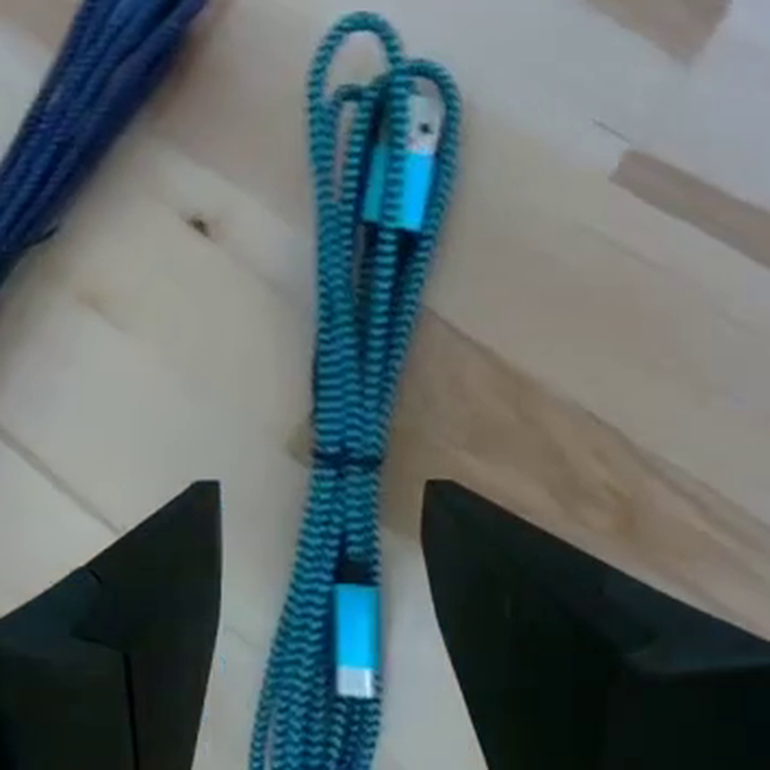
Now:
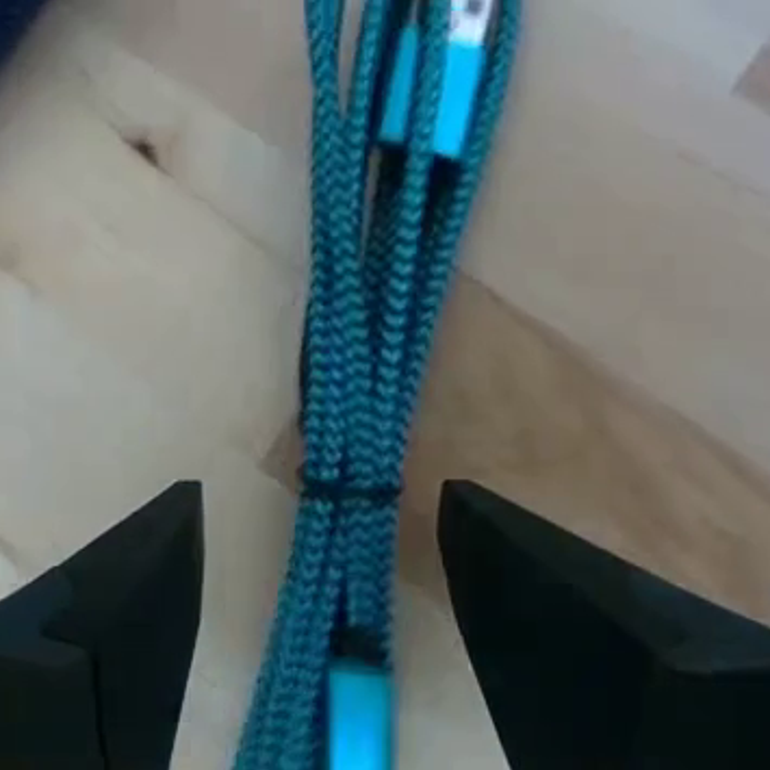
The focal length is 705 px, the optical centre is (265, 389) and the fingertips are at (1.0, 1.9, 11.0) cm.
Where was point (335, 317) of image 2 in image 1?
[333, 342]
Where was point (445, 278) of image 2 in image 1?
[412, 314]
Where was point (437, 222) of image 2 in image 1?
[404, 275]
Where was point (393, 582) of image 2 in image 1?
[377, 525]
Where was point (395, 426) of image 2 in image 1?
[378, 416]
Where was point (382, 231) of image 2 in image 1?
[366, 282]
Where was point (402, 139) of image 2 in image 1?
[378, 220]
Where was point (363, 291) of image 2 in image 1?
[353, 324]
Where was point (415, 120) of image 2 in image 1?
[385, 207]
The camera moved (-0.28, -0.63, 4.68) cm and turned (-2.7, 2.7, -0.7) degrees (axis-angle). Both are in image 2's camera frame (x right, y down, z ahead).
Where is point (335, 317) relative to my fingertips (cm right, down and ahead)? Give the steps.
Match in image 1: (333, 342)
Lens distortion: small
Without the rotation = (333, 342) rotated by (2.7, -2.7, 0.7) degrees = (301, 309)
Shift in x = 301 - 335 = -34 px
Pixels from centre = 301 - 265 = 36 px
Depth = (focal length * move right - pixels from centre * move ahead) / shift = (705 * (-0.28) - 36 * 4.68) / (-34) = (-197.4 - 168.48) / (-34) = -365.88 / (-34) = 10.8 cm
Right of the camera = (x - centre x) * depth / focal length = (335 - 265) * 10.8 / 705 = 1.1 cm
Down from the camera = (y - centre y) * depth / focal length = (317 - 389) * 10.8 / 705 = -1.1 cm
Offset = (right, down, depth) - fingertips = (1.1, -1.1, 10.8) - (1.0, 1.9, 11.0) = (0.1, -3.0, -0.2) cm
Between the fingers? no
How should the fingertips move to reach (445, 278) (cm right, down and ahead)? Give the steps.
Match in image 1: (412, 314)
Lens distortion: small
Without the rotation = (412, 314) rotated by (2.7, -2.7, 0.7) degrees = (380, 283)
Shift in x = 380 - 445 = -65 px
Pixels from centre = 380 - 265 = 115 px
Depth = (focal length * move right - pixels from centre * move ahead) / shift = (705 * (-0.28) - 115 * 4.68) / (-65) = (-197.4 - 538.2) / (-65) = -735.6 / (-65) = 11.3 cm
Right of the camera = (x - centre x) * depth / focal length = (445 - 265) * 11.3 / 705 = 2.9 cm
Down from the camera = (y - centre y) * depth / focal length = (278 - 389) * 11.3 / 705 = -1.8 cm
Offset = (right, down, depth) - fingertips = (2.9, -1.8, 11.3) - (1.0, 1.9, 11.0) = (1.9, -3.7, 0.3) cm
Between the fingers? no
